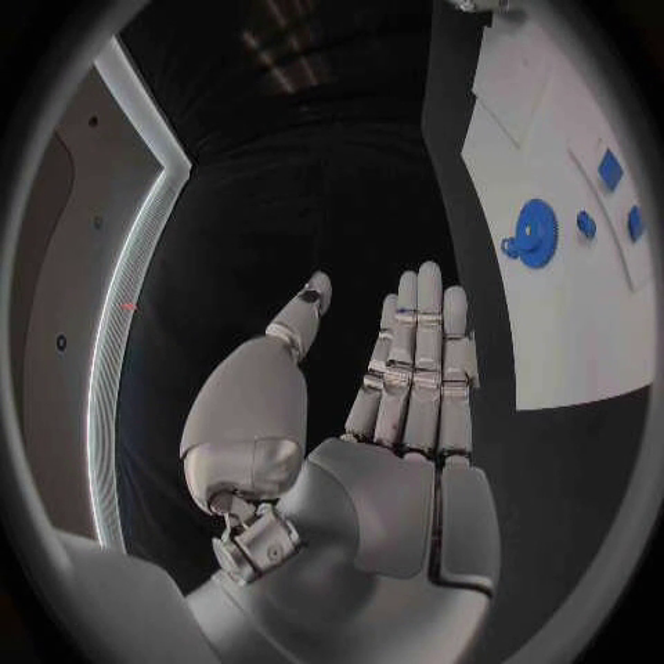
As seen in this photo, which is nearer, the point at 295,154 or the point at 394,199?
the point at 394,199

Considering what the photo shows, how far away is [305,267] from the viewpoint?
20.67 inches

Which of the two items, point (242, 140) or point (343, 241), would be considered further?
point (242, 140)

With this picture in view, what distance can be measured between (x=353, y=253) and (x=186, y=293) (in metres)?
0.696

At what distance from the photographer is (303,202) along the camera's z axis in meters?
0.595

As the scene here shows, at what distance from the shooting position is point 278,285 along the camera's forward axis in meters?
0.533

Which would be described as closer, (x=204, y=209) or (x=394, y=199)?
(x=394, y=199)

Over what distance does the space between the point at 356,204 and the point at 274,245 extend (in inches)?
11.07

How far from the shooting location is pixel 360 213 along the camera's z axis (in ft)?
1.695

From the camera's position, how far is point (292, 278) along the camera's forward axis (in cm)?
52.6

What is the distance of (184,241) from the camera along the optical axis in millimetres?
782

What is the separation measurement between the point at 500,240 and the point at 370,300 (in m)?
0.296

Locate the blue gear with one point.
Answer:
(534,228)

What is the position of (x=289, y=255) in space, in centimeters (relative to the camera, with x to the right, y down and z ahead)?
(-13.8, -19.0, 55.2)

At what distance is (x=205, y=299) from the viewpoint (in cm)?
60.4

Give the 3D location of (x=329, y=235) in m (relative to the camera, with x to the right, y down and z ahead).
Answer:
(-0.015, -0.228, 0.529)

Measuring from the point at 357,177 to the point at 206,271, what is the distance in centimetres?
63.4

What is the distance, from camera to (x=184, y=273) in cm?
69.6
